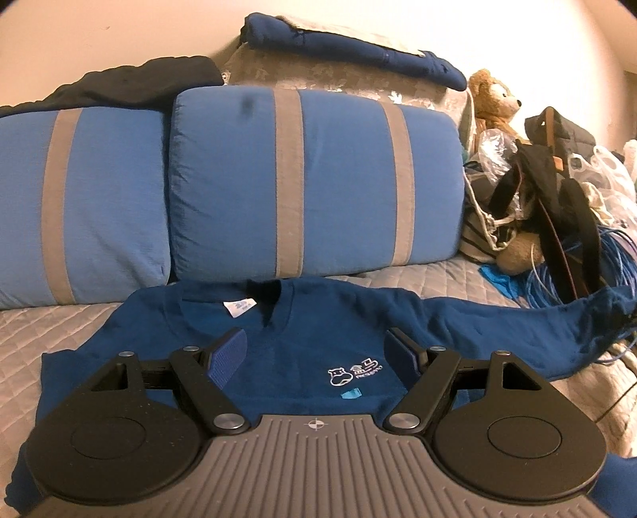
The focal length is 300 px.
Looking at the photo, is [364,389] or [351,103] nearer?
[364,389]

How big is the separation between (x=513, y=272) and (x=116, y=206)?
0.729 meters

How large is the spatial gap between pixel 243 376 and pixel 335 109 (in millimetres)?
428

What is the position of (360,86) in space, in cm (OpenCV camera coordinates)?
(9.7, -39.6, 55.4)

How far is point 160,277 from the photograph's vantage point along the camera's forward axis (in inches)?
15.61

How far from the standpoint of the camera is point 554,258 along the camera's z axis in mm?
450

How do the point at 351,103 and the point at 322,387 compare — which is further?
the point at 351,103

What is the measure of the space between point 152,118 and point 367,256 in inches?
17.28

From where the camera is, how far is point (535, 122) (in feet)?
2.592

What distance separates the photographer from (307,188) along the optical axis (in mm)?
443

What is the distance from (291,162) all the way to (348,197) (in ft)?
0.361

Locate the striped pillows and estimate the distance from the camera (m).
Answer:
(311, 179), 0.443 m

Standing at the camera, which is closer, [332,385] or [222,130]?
[332,385]

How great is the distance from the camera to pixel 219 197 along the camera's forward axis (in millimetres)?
405

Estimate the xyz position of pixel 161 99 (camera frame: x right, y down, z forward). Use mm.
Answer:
(-251, -272, 370)

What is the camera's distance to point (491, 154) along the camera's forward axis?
56.4 cm

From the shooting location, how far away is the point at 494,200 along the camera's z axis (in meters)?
0.553

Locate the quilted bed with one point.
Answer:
(48,331)

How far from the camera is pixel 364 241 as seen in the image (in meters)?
0.500
